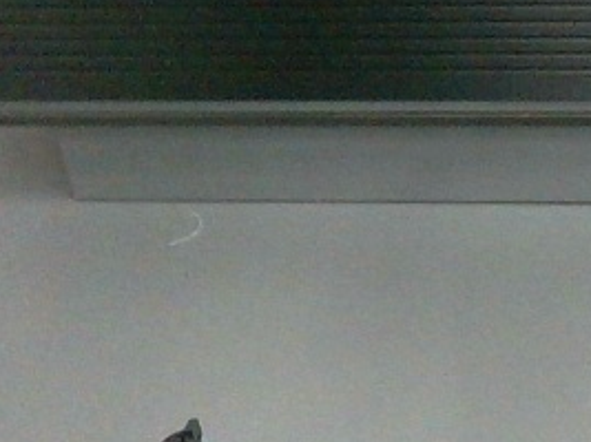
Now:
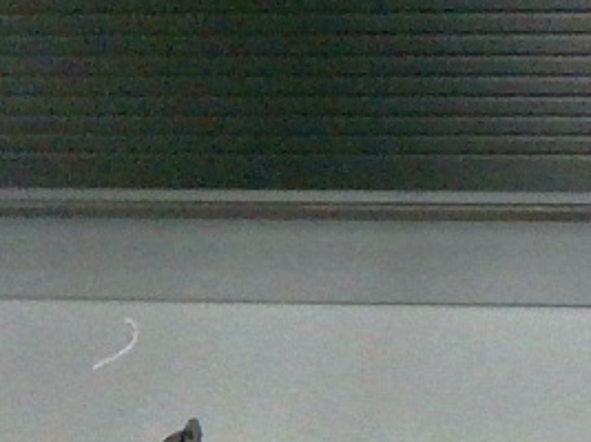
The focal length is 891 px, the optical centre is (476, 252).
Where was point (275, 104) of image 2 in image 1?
[315, 30]
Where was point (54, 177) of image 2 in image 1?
[134, 92]
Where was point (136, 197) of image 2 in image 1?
[200, 109]
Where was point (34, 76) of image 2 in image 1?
[123, 7]
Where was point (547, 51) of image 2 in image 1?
out of view
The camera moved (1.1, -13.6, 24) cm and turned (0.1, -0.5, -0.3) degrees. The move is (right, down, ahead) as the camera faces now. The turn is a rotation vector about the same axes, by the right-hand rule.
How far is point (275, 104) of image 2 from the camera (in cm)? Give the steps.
Same point in image 1: (315, 30)
Lens distortion: small
With the camera's turn undone = (315, 30) rotated by (-0.1, 0.5, 0.3) degrees = (324, 31)
Parallax in y = 31 − 104 = -73 px
Pixels from centre = 31 − 252 = -221 px
Depth = (focal length × move down − pixels from centre × move ahead) ÷ parallax = (891 × (-13.6) − (-221) × 24) ÷ (-73) = (-12117.6 − (-5304)) ÷ (-73) = -6813.6 ÷ (-73) = 93.3 cm
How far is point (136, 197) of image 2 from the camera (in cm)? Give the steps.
Same point in image 1: (200, 109)
Lens distortion: small
With the camera's turn undone = (200, 109) rotated by (-0.1, 0.5, 0.3) degrees = (209, 110)
Parallax in y = 110 − 197 = -87 px
Pixels from centre = 110 − 252 = -142 px
Depth = (focal length × move down − pixels from centre × move ahead) ÷ parallax = (891 × (-13.6) − (-142) × 24) ÷ (-87) = (-12117.6 − (-3408)) ÷ (-87) = -8709.6 ÷ (-87) = 100.1 cm
